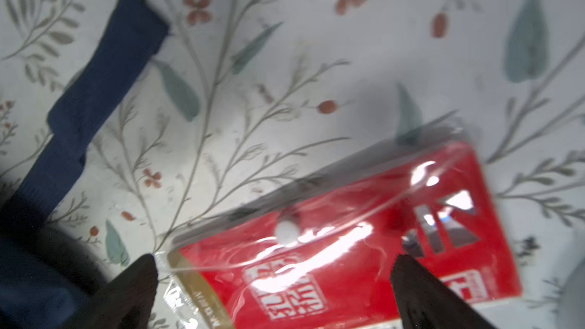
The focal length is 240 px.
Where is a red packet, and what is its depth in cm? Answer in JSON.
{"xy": [271, 293], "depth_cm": 13.0}
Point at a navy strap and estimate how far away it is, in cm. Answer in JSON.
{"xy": [137, 31], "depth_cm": 11.0}
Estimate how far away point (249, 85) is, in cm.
11.0
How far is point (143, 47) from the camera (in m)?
0.112
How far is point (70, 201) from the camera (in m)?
0.152
